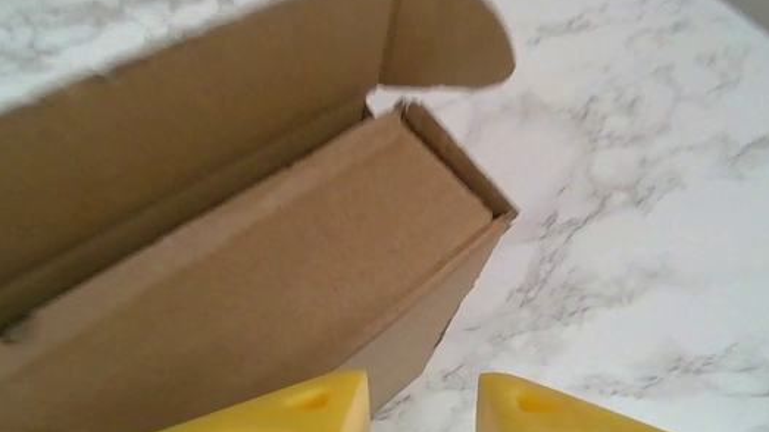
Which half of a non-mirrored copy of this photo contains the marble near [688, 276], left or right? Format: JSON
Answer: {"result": "right"}
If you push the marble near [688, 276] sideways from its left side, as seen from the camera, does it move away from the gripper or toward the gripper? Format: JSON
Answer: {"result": "away from the gripper"}
